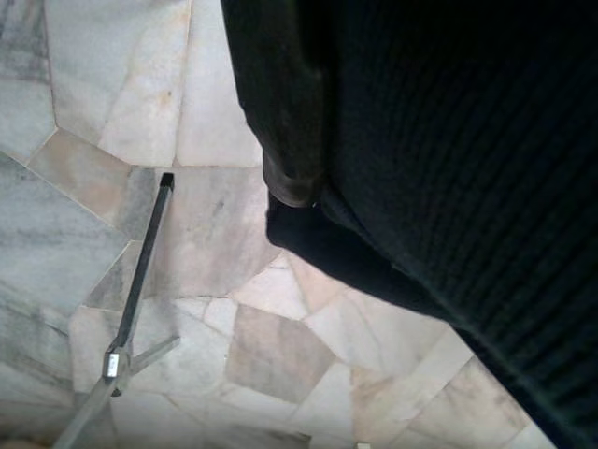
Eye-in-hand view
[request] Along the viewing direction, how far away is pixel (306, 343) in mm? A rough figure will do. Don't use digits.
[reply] nine hundred eight millimetres
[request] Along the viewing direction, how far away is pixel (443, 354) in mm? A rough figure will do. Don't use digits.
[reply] nine hundred thirty-four millimetres
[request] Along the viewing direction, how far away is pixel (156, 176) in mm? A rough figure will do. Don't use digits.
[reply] seven hundred fifty-four millimetres
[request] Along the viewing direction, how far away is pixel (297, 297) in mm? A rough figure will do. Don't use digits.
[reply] eight hundred sixty-three millimetres
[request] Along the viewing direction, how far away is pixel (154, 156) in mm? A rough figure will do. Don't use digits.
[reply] seven hundred thirty-nine millimetres
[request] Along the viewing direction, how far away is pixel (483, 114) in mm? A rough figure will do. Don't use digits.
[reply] fifty-eight millimetres
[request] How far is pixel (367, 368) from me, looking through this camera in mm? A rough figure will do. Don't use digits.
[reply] nine hundred forty-three millimetres
